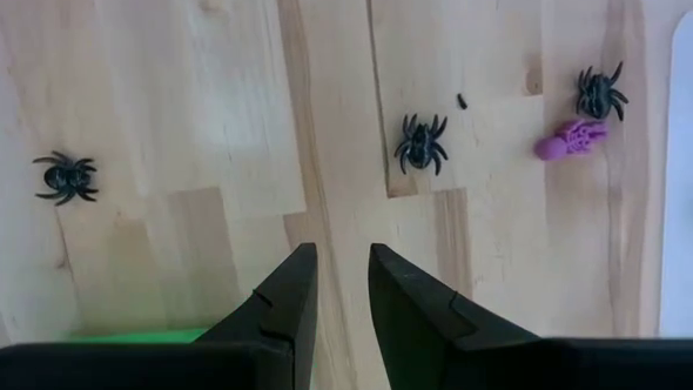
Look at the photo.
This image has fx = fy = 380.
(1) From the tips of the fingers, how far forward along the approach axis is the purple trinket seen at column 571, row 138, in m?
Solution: 0.095 m
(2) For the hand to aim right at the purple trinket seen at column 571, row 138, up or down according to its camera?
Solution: Up
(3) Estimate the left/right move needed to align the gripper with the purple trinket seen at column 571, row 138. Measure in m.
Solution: Right: 0.121 m
